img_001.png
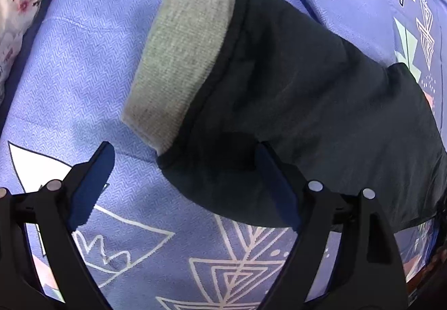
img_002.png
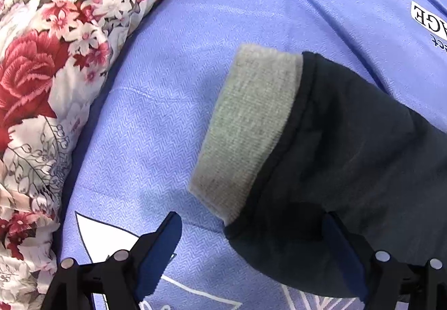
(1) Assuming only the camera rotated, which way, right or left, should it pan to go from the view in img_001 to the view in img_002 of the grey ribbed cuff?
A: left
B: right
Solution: A
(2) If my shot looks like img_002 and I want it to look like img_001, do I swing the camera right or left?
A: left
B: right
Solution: B
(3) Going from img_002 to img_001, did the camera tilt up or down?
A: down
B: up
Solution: A
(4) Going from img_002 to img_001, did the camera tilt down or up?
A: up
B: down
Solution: B
